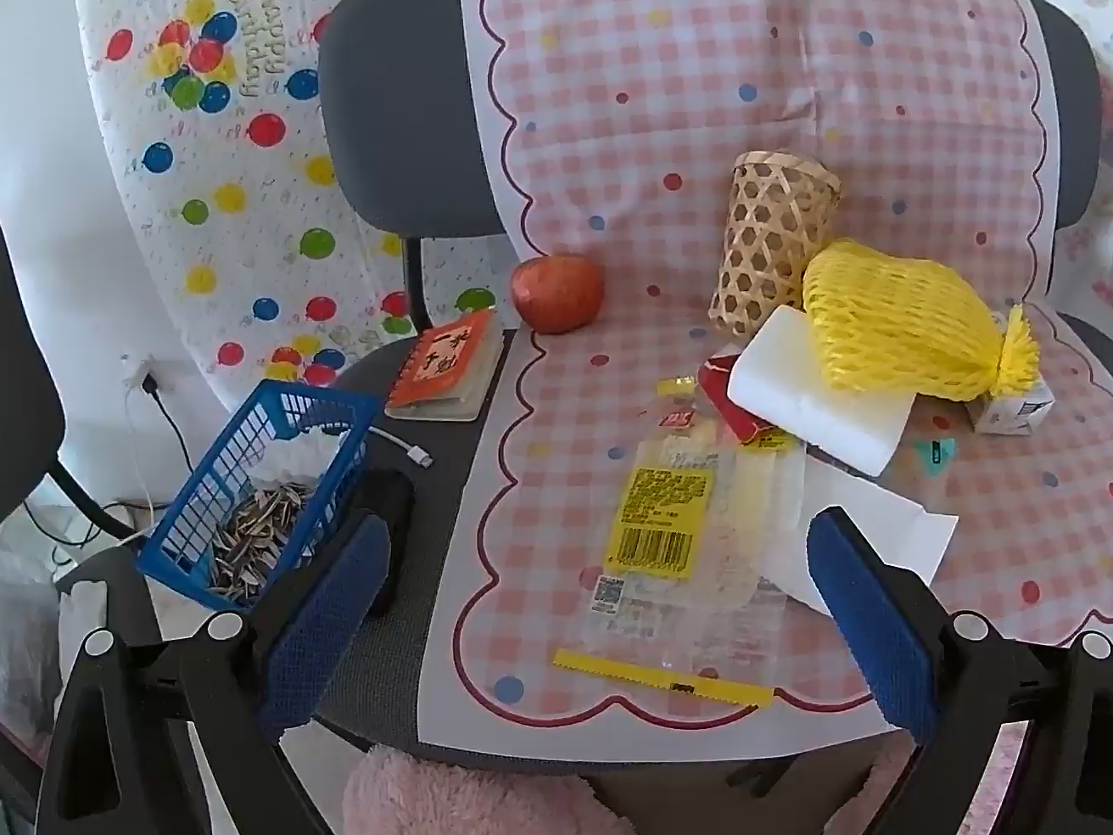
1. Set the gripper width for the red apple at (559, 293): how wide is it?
about 84 mm
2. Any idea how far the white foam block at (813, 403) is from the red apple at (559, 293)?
about 246 mm
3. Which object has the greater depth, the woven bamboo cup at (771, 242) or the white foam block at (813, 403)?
the woven bamboo cup
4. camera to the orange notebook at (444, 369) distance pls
about 391 mm
